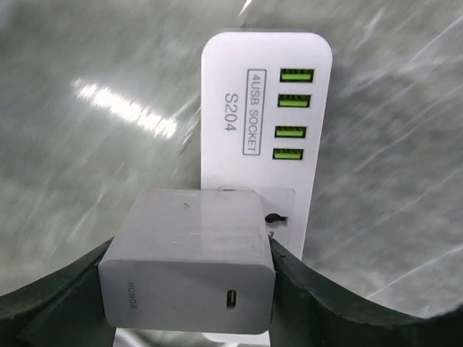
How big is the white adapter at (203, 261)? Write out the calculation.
Actual size ≈ 5.3 cm
Edges: (102, 260), (272, 262)
Size in the image = √((272 − 102)² + (262 − 260)²) = 170 px
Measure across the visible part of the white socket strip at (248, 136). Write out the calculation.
Actual size ≈ 4.8 cm
Edges: (202, 129), (318, 147)
Size in the image = √((318 − 202)² + (147 − 129)²) = 117 px
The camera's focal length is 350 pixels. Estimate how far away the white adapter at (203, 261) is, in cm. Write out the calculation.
Distance from the camera = focal length × actual size ÷ size in the image = 350 × 5.3 ÷ 170 = 10.9 cm
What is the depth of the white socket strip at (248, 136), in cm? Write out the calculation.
Distance from the camera = focal length × actual size ÷ size in the image = 350 × 4.8 ÷ 117 = 14.4 cm
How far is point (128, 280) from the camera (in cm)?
11.0
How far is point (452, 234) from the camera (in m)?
0.189
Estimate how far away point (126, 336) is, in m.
0.249
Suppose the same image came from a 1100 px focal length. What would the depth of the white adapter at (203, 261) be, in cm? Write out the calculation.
Distance from the camera = focal length × actual size ÷ size in the image = 1100 × 5.3 ÷ 170 = 34.3 cm
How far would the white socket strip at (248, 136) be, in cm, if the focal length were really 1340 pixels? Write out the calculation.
Distance from the camera = focal length × actual size ÷ size in the image = 1340 × 4.8 ÷ 117 = 55.0 cm
